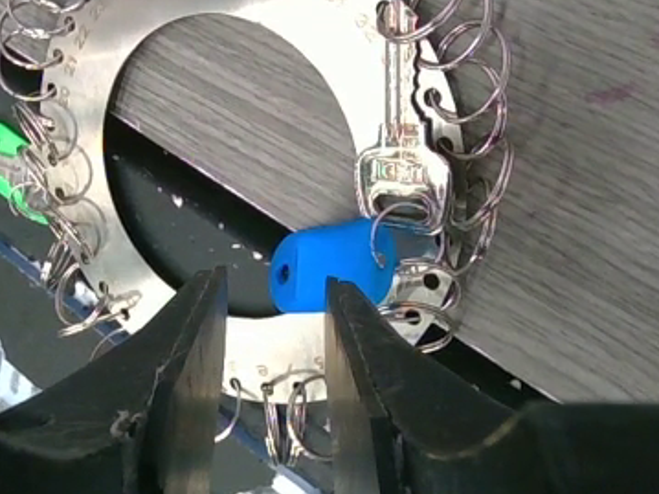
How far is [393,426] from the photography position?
2.98 inches

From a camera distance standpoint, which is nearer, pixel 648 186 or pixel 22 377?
pixel 648 186

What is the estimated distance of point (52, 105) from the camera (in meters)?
0.219

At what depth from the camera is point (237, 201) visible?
208 mm

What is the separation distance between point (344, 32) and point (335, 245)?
51mm

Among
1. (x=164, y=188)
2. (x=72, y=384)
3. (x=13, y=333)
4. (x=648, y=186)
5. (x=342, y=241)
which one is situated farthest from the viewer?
(x=13, y=333)

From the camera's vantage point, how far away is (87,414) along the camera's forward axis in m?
0.078

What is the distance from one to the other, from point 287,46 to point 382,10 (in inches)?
1.12

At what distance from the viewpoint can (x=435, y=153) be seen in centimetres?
16.5

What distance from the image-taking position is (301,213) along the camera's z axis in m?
0.193

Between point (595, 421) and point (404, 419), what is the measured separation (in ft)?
0.145

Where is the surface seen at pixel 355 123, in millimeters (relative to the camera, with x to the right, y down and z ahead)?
(6, -30, 175)

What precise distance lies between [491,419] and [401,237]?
9.8 centimetres

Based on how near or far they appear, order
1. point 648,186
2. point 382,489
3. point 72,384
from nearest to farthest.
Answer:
1. point 382,489
2. point 72,384
3. point 648,186

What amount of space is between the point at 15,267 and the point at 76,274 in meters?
0.027

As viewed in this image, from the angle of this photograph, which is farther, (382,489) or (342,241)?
(342,241)

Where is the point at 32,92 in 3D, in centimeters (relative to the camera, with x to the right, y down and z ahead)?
(-9.9, -5.1, 23.2)

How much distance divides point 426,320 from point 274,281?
0.134ft

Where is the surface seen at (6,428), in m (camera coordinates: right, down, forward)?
(-0.032, 0.018, 0.070)

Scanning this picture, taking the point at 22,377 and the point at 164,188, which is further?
the point at 22,377

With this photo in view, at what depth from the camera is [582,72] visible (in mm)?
150

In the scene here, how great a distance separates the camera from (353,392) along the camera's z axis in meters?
0.093

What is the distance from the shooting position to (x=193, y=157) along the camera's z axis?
20.5cm
